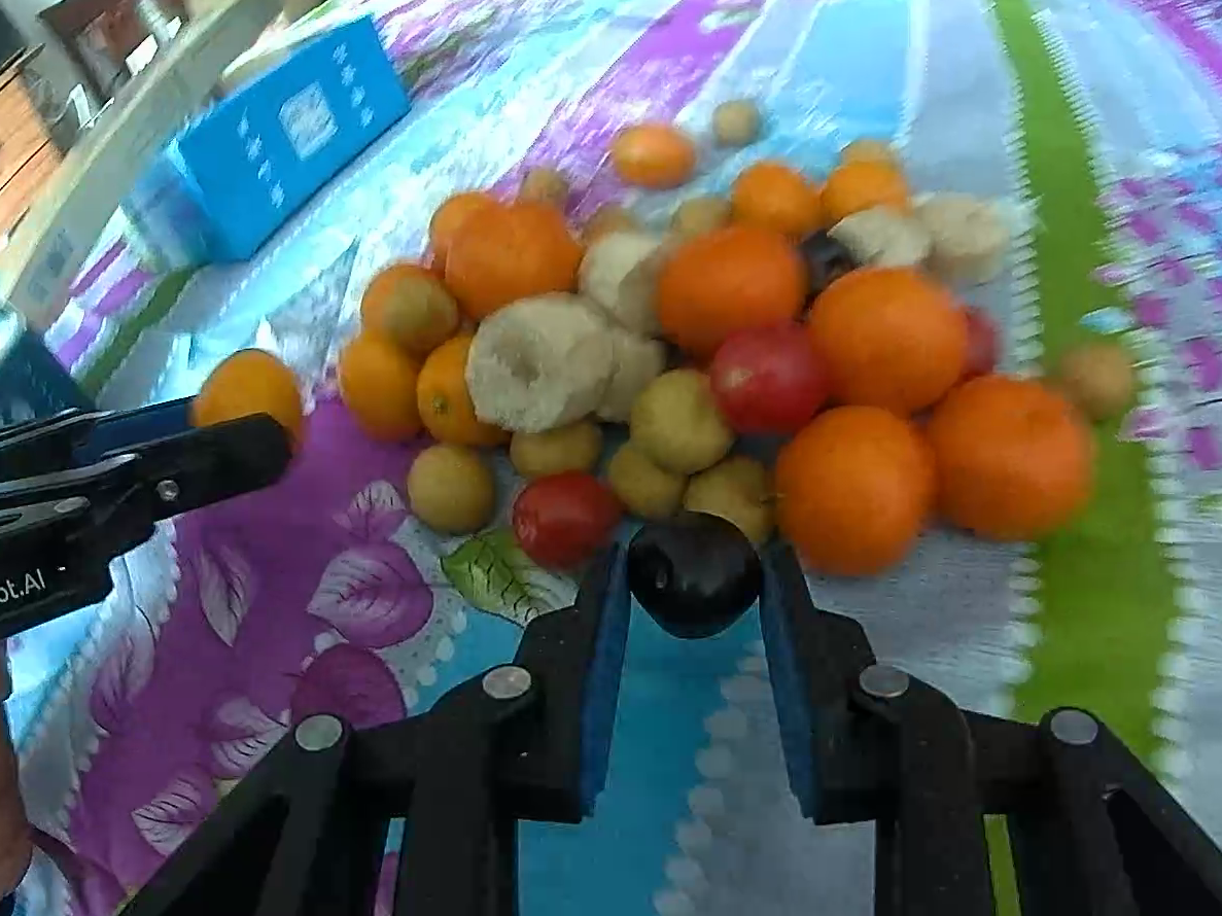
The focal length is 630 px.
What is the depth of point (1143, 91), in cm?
29.1
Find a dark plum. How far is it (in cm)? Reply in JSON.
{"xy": [696, 575], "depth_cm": 10.9}
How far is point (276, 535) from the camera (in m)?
0.172
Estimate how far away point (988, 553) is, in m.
0.143
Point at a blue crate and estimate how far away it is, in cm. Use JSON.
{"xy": [284, 141], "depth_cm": 28.6}
